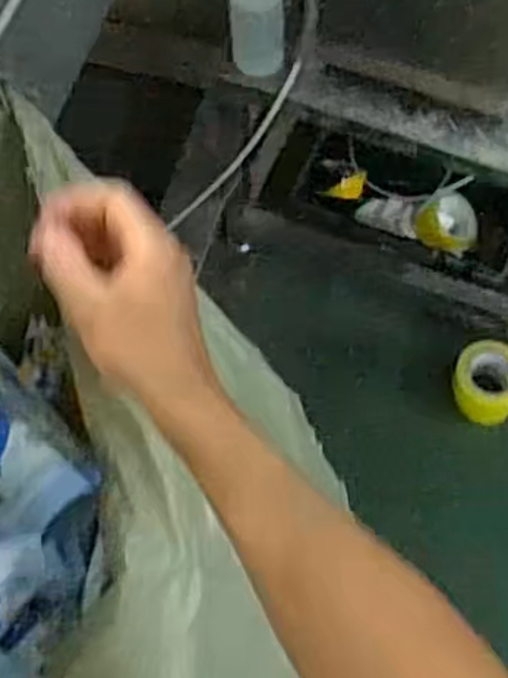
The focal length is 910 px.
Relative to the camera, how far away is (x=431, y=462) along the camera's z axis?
1.761 m

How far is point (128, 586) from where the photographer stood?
0.731 metres

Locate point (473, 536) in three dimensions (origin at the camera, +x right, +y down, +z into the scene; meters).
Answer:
(0.420, 0.375, 1.757)

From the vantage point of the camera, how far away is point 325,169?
1660 millimetres

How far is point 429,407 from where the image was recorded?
1.742 m

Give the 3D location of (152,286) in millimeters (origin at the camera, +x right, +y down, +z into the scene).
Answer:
(-58, -31, 522)

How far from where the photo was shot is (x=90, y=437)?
2.567 feet

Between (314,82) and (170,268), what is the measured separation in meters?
0.804

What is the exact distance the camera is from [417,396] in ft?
5.741

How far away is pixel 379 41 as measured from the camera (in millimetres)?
1193

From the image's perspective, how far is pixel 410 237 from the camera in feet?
5.382

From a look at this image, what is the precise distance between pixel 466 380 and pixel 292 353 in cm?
40.4

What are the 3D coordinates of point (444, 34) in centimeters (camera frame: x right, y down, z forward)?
(24.5, -39.3, 115.4)

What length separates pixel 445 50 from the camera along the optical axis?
1.163 meters

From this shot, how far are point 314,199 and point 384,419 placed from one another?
45.2 cm
